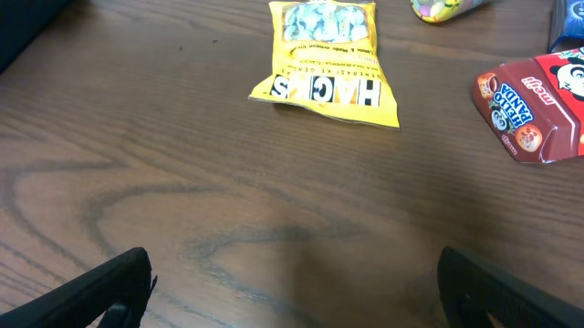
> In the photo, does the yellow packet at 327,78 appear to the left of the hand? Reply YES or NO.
NO
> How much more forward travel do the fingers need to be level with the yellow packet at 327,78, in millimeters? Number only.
163
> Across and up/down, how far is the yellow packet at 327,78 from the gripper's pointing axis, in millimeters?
28 right, 35 up
